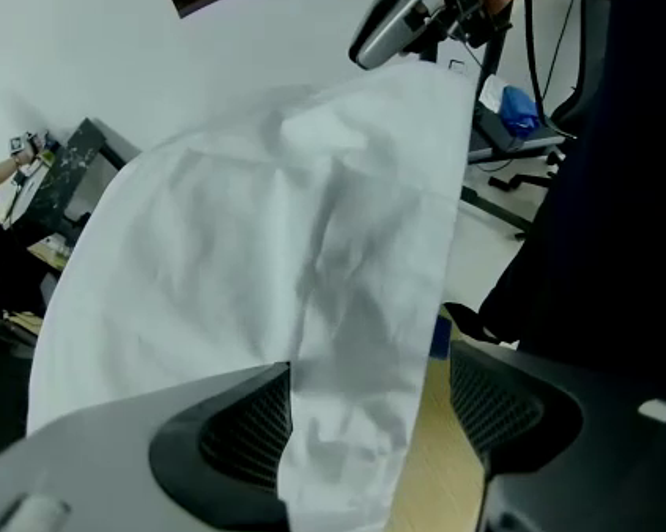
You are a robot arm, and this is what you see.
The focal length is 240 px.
nearer the camera, point 481,140 or point 507,172: point 481,140
point 240,395 camera range (centimetres): 8.2
point 482,395 depth value (centimetres): 8.1
sensor-to-point 402,32 distance (centimetres): 15.7
viewer distance to point 496,169 (centimetres): 107.3
point 471,424 distance from viewpoint (centimetres): 9.2
d(point 482,395, point 240,395) (centimetres): 9.3
